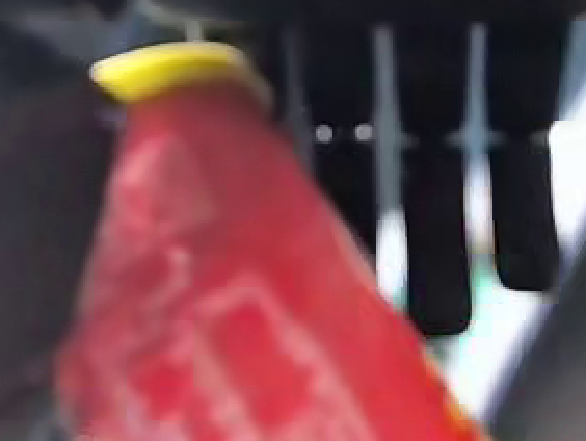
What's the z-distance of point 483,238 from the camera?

~5.3 in

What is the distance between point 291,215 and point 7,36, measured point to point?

~1.7 in

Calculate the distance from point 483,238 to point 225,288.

~2.6 in

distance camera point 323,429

~3.8 in

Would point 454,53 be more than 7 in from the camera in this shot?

no

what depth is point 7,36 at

~2.6 in

